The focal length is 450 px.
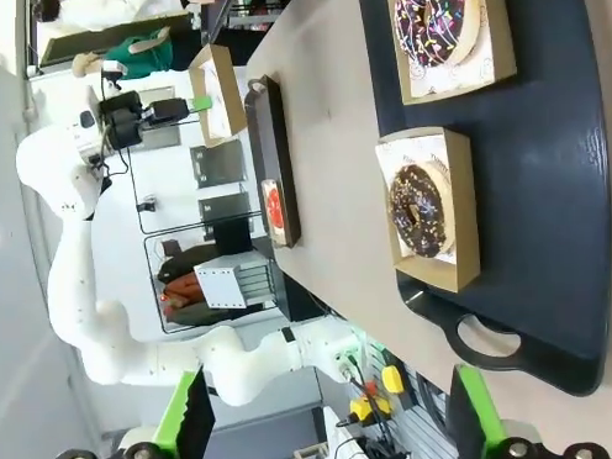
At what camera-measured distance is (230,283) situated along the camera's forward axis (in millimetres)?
2185

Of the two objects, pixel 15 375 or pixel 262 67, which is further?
pixel 15 375

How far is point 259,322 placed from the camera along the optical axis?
14.606 feet

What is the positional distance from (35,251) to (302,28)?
12.251 feet

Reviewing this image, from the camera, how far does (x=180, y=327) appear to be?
168.08 inches

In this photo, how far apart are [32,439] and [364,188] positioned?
10.402 feet

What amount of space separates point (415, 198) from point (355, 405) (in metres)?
0.785

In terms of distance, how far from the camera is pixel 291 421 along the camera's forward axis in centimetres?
477.4

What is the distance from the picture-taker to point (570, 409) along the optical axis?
0.299 metres

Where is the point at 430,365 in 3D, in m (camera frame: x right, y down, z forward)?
(0.155, 0.170, 0.527)

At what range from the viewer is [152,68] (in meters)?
2.589

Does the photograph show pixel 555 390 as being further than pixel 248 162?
No

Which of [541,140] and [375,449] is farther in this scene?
[375,449]

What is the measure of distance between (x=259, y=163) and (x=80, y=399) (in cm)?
377.0

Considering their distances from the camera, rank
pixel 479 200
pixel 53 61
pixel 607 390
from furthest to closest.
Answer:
pixel 53 61
pixel 479 200
pixel 607 390

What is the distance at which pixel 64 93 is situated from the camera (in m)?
3.749

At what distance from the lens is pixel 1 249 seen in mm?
2838

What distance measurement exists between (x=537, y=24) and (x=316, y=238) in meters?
0.650

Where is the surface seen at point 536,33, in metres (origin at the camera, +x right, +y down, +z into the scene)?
(0.163, -0.143, 0.271)

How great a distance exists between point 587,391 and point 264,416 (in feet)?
15.829

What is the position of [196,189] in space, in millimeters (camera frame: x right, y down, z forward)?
(-1050, -391, 4221)

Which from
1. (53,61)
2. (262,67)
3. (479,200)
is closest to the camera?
(479,200)

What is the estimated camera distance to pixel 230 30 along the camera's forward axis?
2804mm
